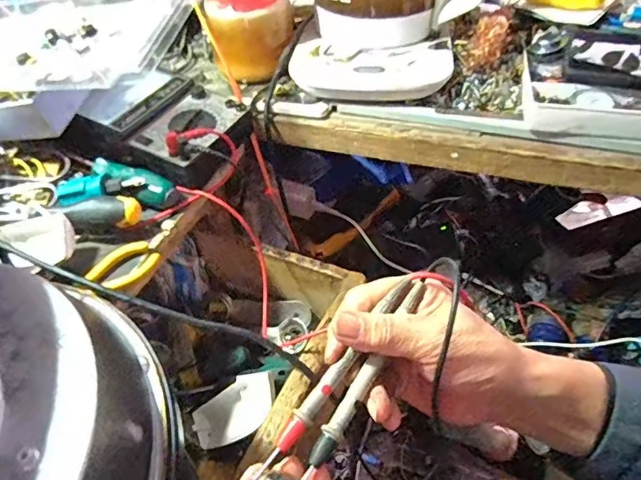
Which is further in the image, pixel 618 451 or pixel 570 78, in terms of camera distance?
pixel 570 78

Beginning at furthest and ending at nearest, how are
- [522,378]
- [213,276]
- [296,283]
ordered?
1. [213,276]
2. [296,283]
3. [522,378]

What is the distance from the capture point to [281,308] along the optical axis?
22.07 inches

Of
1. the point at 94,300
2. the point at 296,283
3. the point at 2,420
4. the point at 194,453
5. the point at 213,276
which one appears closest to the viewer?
the point at 2,420

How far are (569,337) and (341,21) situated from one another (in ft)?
1.691

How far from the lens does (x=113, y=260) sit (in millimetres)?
410

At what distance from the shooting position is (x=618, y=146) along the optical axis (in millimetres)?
453

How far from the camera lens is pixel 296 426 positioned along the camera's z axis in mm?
284

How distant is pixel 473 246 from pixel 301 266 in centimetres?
40.6

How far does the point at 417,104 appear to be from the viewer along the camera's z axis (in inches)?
20.20

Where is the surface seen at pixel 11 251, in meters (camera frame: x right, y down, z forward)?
(-0.248, 0.009, 0.388)

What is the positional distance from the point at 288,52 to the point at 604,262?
53.8 cm

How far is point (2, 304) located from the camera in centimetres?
28.4

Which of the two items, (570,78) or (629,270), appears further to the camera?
(629,270)

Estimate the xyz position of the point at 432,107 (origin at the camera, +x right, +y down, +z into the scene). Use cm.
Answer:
(11.0, -13.1, 51.0)

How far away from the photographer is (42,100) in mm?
430

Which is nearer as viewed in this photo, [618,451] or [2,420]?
[2,420]

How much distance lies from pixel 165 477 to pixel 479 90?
0.448m

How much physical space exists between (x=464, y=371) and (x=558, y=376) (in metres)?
0.071

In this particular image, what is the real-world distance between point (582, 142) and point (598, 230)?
332 mm

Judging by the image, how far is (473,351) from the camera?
0.296 metres

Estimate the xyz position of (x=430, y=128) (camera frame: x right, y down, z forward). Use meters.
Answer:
(0.107, -0.109, 0.503)

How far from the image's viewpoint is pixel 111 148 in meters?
0.481
